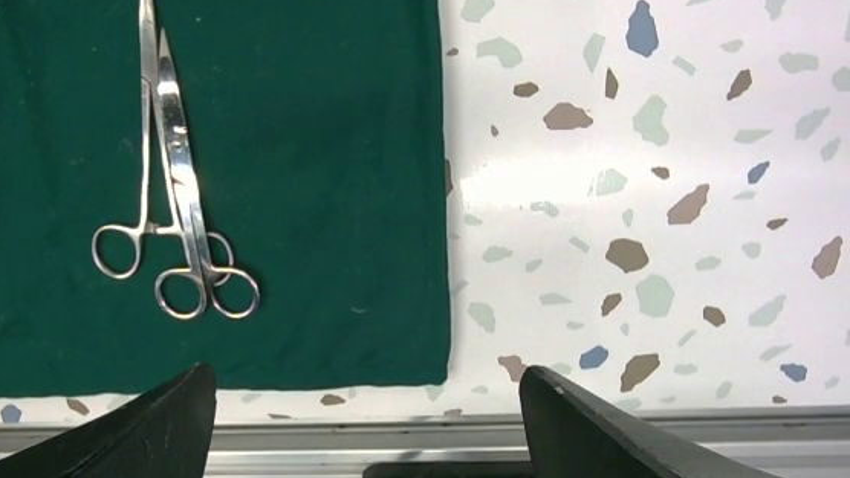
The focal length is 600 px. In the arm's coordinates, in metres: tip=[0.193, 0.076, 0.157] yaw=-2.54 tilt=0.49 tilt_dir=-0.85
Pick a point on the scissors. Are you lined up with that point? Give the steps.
Scissors: pixel (162, 101)
Going straight down, the gripper lands at: (390, 227)
Offset right in the picture ≈ -0.101 m
Offset up in the picture ≈ 0.058 m
Picture right, in the arm's axes = (cos(yaw), sin(yaw)) = (cos(-2.54), sin(-2.54)) = (-0.824, -0.566)
Picture up, in the arm's axes = (-sin(yaw), cos(yaw)) = (0.566, -0.824)
Move = offset right × picture right + offset up × picture up = -0.101 × (-0.824, -0.566) + 0.058 × (0.566, -0.824) = (0.116, 0.009) m
Goal = tip + move = (0.193, 0.076) + (0.116, 0.009) = (0.309, 0.085) m
Length of the move = √(0.116² + 0.009²) = 0.116 m
Lined up (within 0.02 m)? 0.116 ≥ 0.02, so no
